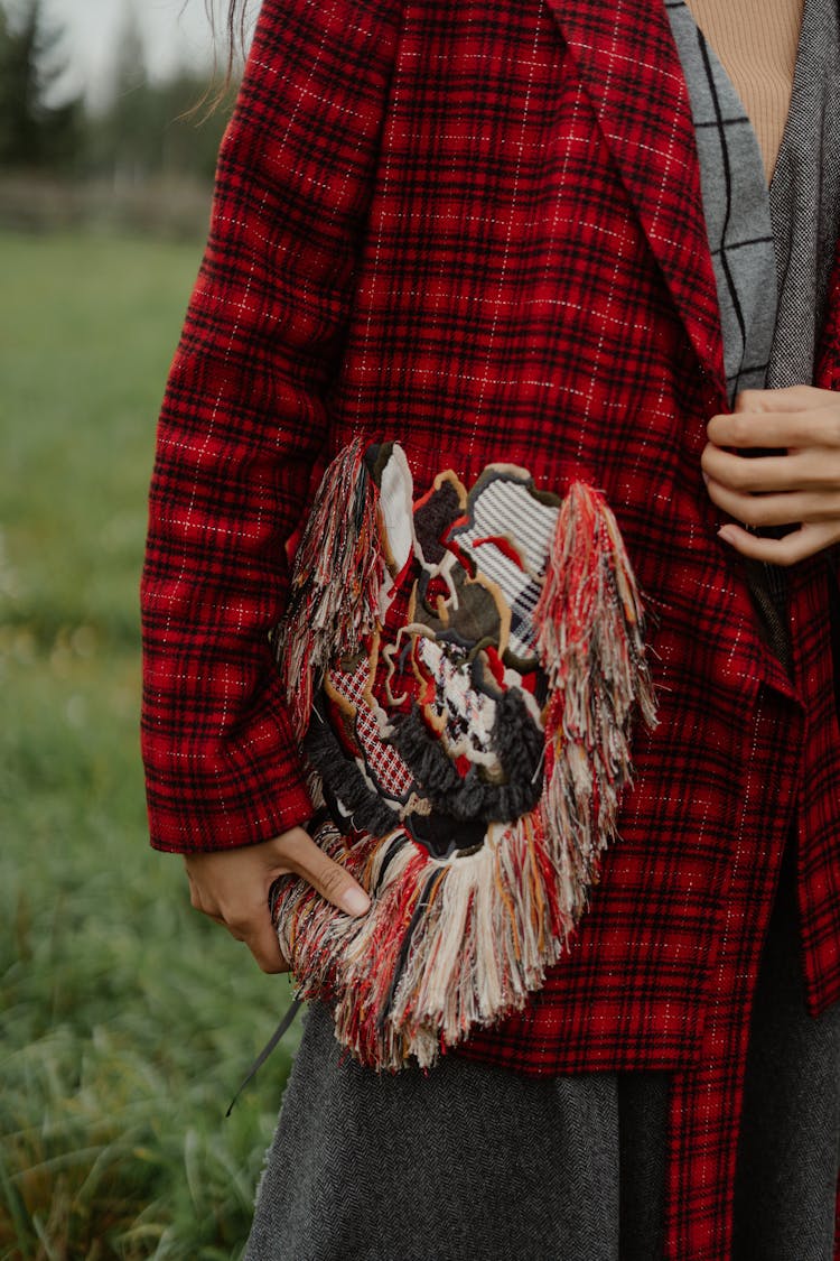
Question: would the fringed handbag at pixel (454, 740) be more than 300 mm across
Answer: no

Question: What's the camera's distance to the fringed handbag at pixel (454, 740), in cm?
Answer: I'd estimate 91.0 cm.

